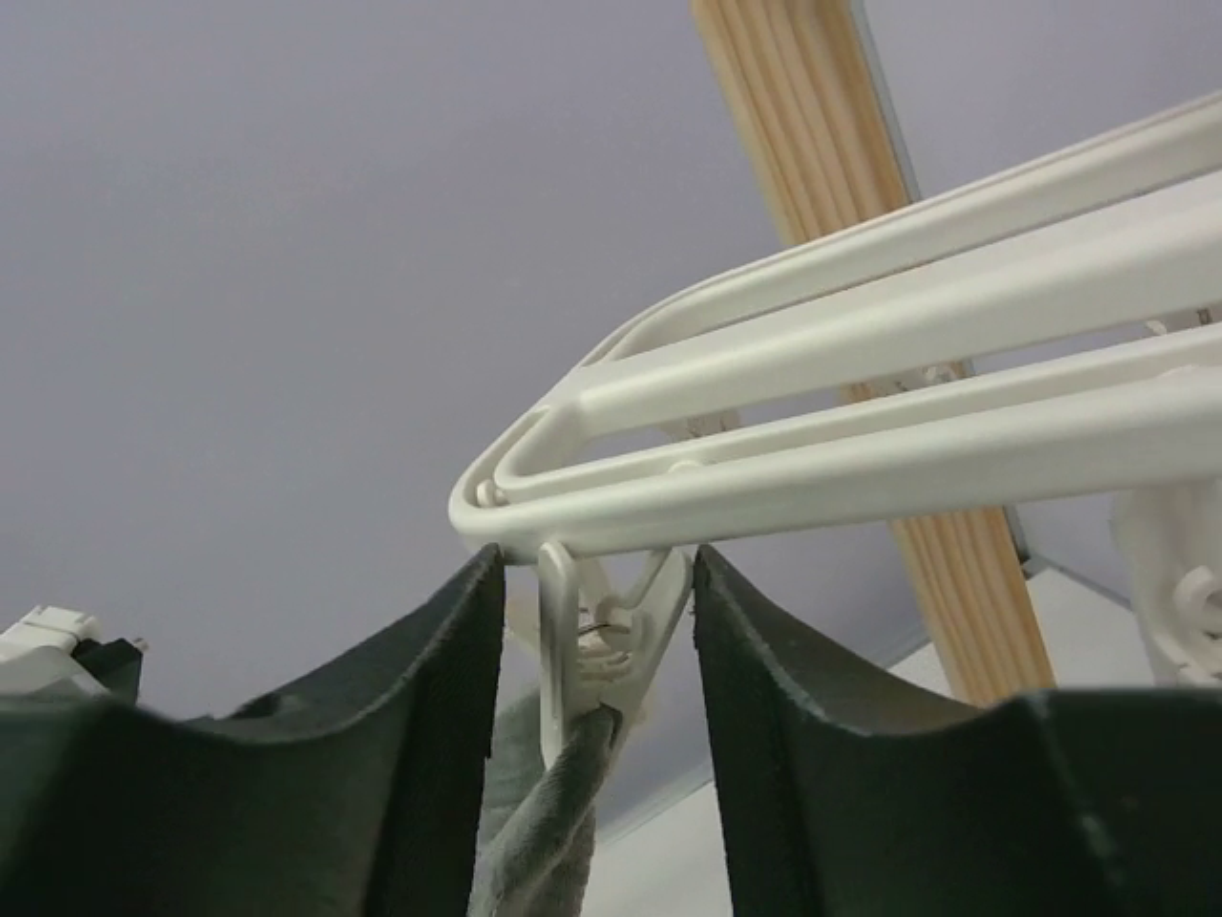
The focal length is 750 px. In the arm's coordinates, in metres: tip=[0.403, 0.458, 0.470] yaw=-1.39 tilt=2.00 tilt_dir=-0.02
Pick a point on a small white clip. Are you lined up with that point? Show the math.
Small white clip: pixel (608, 640)
Going straight down, the gripper lands at: (597, 564)
Gap right in the picture ≈ -0.003 m
Gap up in the picture ≈ -0.010 m
Picture right, in the arm's axes = (cos(yaw), sin(yaw)) = (cos(-1.39), sin(-1.39)) = (0.180, -0.984)
Picture up, in the arm's axes = (-sin(yaw), cos(yaw)) = (0.984, 0.180)
Move = gap right * picture right + gap up * picture up = -0.003 * (0.180, -0.984) + (-0.010) * (0.984, 0.180) = (-0.010, 0.001) m
Goal = tip + move = (0.403, 0.458) + (-0.010, 0.001) = (0.393, 0.459) m
Distance to move = sqrt((-0.010)^2 + 0.001^2) = 0.010 m
Lined up (within 0.02 m)? 0.010 < 0.02, so yes
